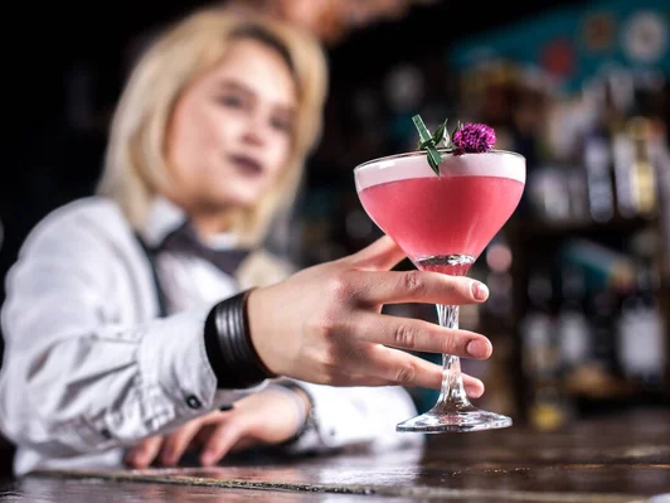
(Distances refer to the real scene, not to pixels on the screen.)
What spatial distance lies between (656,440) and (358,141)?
3.33 m

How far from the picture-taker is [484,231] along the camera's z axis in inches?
36.6

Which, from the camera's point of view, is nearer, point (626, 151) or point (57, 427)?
point (57, 427)

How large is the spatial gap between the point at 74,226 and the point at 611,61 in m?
2.64

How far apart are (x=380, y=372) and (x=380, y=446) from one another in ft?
2.20

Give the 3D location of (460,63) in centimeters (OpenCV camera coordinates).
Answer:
(63, -94, 418)

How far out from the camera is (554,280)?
11.9 feet

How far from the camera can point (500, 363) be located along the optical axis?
145 inches

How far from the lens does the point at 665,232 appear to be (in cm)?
298

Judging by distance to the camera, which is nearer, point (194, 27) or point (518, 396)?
point (194, 27)

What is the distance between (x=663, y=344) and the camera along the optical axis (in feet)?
9.82

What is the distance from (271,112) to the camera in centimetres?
196

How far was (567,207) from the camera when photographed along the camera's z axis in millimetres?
3353

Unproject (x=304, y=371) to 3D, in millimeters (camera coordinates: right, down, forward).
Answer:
(-32, 125, 869)

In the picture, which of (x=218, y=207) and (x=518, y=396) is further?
(x=518, y=396)

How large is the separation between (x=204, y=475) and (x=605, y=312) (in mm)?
2783

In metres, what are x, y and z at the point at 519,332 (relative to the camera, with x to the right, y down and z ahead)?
(0.77, 0.33, 3.47)

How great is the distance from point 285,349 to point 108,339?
42 cm

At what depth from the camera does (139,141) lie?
1.98 metres

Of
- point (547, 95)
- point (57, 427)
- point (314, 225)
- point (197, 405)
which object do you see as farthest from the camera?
point (314, 225)

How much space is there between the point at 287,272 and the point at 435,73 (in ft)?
6.73

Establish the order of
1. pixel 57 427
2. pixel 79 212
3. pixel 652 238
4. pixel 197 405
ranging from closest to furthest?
pixel 197 405
pixel 57 427
pixel 79 212
pixel 652 238

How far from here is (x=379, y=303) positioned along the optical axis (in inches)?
31.7
